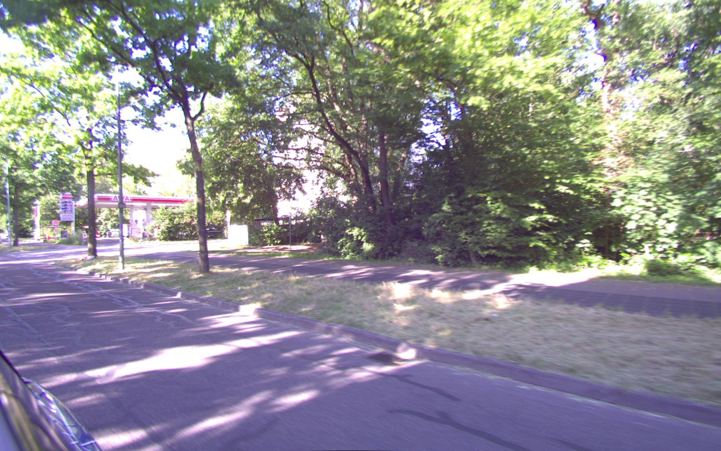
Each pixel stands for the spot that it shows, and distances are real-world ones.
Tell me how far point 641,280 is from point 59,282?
52.0 feet

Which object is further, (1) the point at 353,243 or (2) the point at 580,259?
(1) the point at 353,243

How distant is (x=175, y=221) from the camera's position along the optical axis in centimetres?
3712

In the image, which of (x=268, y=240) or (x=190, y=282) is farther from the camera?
(x=268, y=240)

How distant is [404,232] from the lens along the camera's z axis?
1593 cm

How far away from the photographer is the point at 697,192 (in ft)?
35.5

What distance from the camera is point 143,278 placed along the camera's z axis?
457 inches

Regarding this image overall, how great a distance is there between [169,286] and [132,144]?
55.2 ft

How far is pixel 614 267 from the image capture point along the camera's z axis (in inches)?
464

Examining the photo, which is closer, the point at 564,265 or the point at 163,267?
the point at 564,265

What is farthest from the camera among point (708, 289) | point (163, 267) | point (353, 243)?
point (353, 243)

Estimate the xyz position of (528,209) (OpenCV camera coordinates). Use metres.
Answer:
(5.13, -0.44, 11.11)

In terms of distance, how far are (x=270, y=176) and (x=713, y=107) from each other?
78.0ft

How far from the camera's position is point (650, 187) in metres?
11.9

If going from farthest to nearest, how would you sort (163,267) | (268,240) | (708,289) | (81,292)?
(268,240), (163,267), (81,292), (708,289)

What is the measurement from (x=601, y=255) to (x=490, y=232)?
4.68 metres

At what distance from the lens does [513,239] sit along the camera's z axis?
1114 centimetres

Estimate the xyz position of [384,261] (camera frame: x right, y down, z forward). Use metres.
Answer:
(1.18, 1.43, 14.79)

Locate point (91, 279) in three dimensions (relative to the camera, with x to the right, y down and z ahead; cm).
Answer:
(-892, 182, 1270)

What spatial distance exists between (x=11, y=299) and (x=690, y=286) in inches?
559

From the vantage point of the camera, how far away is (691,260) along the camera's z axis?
9912mm

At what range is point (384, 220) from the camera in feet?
56.1

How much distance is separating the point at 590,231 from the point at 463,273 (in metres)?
5.23
